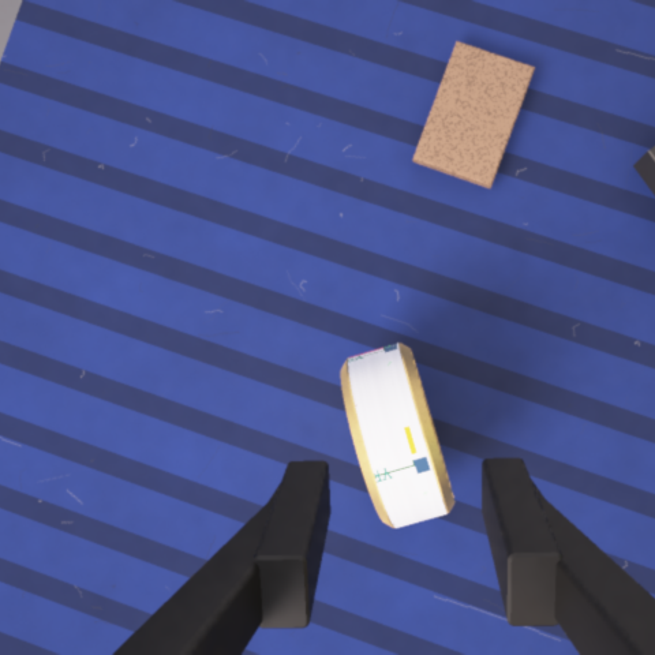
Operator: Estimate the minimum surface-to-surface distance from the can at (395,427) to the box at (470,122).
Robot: roughly 101 mm
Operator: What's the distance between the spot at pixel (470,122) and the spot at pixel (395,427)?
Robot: roughly 180 mm
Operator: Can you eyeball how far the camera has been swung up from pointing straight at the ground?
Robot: roughly 8 degrees
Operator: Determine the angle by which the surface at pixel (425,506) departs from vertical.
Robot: roughly 38 degrees
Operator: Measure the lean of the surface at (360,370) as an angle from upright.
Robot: roughly 35 degrees
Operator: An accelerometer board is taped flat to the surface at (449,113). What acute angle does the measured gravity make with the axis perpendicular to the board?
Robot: roughly 0 degrees
